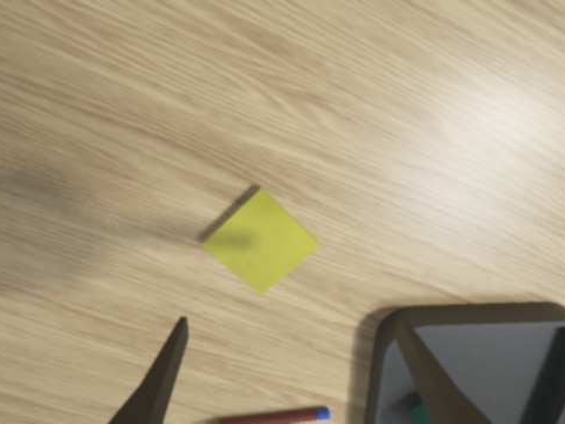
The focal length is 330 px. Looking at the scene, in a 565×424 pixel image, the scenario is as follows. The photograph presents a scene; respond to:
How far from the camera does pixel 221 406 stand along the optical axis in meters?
0.271

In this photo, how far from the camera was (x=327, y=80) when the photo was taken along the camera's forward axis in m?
0.180

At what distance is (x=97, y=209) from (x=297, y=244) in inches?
4.96

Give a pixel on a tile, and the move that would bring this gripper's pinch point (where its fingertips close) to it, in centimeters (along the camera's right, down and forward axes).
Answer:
[260, 242], offset (-1.8, -3.0, 6.6)

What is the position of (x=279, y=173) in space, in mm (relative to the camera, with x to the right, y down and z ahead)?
(-2, -23, 198)

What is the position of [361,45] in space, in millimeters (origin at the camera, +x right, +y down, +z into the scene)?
(41, -87, 174)

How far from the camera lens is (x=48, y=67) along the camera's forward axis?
0.169m

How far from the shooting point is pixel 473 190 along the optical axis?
8.24 inches

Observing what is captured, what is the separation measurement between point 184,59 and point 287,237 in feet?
0.380

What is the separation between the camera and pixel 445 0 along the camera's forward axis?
169mm

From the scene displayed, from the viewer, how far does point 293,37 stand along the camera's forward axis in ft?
0.559

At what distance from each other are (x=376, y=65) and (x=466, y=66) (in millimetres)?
49

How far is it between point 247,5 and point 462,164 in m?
0.150

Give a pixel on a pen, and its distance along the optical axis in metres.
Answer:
(279, 417), 0.270 metres

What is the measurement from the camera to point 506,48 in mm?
179

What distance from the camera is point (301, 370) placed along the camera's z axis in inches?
10.24
